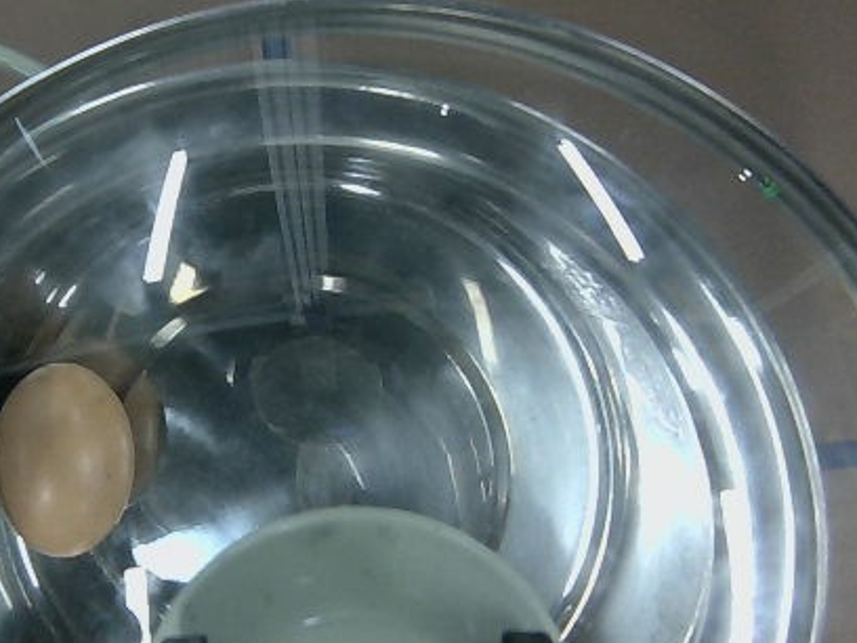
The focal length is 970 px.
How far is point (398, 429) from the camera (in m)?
0.301
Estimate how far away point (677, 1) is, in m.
0.330
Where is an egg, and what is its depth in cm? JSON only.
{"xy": [61, 446], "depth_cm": 27.8}
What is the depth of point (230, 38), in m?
0.195
